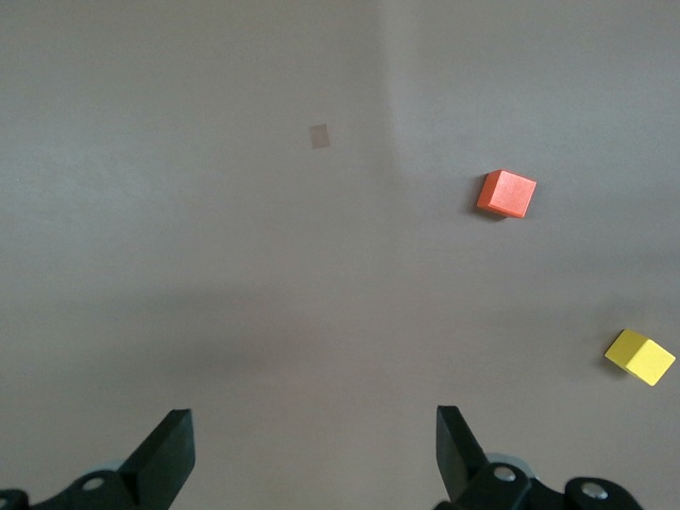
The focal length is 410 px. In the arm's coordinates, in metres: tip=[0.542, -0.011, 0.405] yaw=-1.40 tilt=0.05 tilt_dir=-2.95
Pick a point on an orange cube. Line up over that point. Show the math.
Orange cube: pixel (506, 191)
Going straight down, the gripper lands at: (335, 265)
Offset right in the image ~ 0.218 m
Offset up in the image ~ 0.096 m
Image right, in the arm's axes = (cos(yaw), sin(yaw)) = (cos(-1.40), sin(-1.40)) = (0.170, -0.985)
Image up, in the arm's axes = (-sin(yaw), cos(yaw)) = (0.985, 0.170)
Move = offset right * image right + offset up * image up = 0.218 * (0.170, -0.985) + 0.096 * (0.985, 0.170) = (0.132, -0.198) m
Goal = tip + move = (0.542, -0.011) + (0.132, -0.198) = (0.674, -0.209) m
Length of the move = sqrt(0.132**2 + (-0.198)**2) = 0.238 m
Lined up before the move (within 0.02 m)? 0.238 >= 0.02, so no
